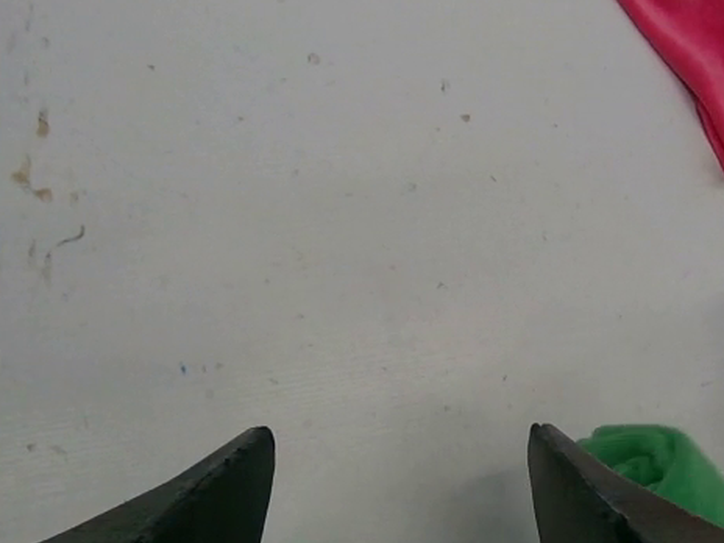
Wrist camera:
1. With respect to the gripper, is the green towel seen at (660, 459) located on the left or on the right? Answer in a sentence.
The green towel seen at (660, 459) lies to the gripper's right.
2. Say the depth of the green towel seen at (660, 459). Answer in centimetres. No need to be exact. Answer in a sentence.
Looking through the camera, the green towel seen at (660, 459) is about 25 cm away.
